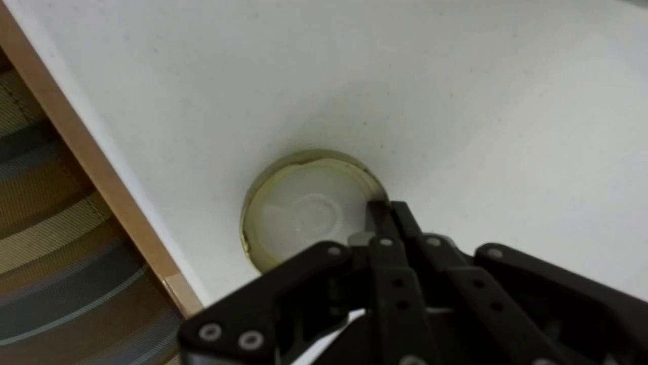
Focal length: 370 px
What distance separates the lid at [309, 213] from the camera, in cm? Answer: Approximately 17.1 centimetres
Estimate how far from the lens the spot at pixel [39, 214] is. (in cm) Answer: Approximately 19.6 centimetres
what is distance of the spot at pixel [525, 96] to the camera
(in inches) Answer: Approximately 7.6 inches
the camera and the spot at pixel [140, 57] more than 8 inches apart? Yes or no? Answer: No
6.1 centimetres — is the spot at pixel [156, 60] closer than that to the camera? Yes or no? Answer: No
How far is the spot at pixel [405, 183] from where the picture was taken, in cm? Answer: Approximately 19.3 centimetres
